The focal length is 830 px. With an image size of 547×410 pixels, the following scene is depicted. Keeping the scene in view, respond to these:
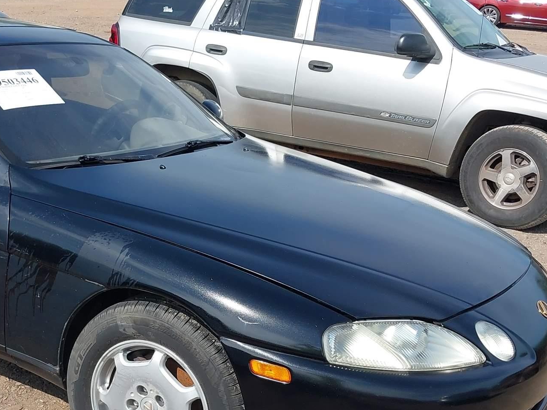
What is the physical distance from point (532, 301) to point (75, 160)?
1873 mm

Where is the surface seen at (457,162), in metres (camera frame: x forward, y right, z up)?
(6.84, 1.43, 0.32)

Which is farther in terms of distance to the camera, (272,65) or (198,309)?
(272,65)

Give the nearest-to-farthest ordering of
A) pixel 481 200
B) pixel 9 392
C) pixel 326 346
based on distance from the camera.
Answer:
pixel 326 346 < pixel 9 392 < pixel 481 200

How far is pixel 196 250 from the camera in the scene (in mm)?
2849

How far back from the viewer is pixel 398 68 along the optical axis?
6858mm

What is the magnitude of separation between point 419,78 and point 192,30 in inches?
81.9

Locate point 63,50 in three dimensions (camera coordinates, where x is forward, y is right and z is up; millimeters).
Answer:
(3977, -1005, 739)

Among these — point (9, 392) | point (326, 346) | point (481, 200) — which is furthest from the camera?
point (481, 200)

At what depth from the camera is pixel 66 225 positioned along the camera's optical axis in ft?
9.87

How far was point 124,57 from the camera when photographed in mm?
4330

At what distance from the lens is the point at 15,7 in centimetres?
2220

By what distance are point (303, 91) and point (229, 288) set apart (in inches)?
179

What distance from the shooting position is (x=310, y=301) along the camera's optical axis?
2732 mm

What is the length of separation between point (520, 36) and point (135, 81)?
21414mm

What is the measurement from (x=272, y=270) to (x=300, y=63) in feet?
14.9

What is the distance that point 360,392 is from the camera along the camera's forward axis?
2649 mm

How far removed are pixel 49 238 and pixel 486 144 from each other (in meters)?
4.41

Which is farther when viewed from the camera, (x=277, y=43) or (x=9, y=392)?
(x=277, y=43)

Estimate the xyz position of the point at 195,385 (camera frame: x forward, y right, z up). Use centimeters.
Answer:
(279, -26, -62)

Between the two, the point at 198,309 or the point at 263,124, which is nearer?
the point at 198,309

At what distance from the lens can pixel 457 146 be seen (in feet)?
22.2

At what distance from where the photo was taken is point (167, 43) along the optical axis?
24.9 feet
